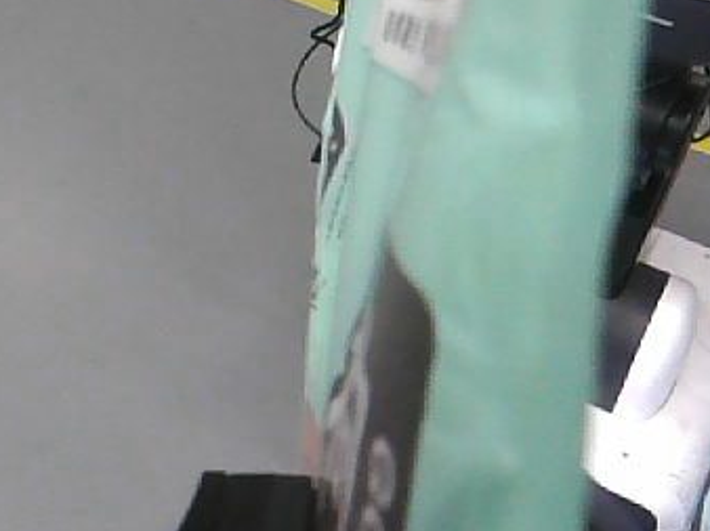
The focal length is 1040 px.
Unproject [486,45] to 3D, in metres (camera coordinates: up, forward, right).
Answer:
(0.016, 0.076, 0.010)

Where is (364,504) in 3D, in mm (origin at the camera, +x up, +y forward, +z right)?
(-20, 86, 1)

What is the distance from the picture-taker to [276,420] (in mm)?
1480

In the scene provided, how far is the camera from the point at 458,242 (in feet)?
0.24

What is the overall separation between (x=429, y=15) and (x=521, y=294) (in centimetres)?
3.3

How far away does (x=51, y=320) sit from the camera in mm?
1589

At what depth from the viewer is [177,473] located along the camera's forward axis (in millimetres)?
1408

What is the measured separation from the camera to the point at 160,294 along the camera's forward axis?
1639 mm

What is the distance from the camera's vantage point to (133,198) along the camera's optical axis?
1797 mm

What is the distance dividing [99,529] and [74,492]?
6.9 centimetres

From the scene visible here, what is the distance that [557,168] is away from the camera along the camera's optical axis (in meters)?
0.07

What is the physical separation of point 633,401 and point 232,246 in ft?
2.63

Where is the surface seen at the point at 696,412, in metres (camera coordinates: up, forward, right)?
(-0.166, 1.165, 0.385)

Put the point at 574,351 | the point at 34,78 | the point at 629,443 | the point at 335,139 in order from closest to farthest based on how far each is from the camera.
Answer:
the point at 574,351
the point at 335,139
the point at 629,443
the point at 34,78

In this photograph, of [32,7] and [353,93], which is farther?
[32,7]

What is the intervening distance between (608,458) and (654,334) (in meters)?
0.15

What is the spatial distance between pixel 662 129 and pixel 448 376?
3.063ft

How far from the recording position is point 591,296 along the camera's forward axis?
70 mm

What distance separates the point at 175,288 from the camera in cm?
165.2

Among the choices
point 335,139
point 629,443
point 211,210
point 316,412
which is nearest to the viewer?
point 316,412

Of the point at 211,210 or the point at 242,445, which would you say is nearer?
the point at 242,445

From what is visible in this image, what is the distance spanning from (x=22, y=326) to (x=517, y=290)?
1.59 meters
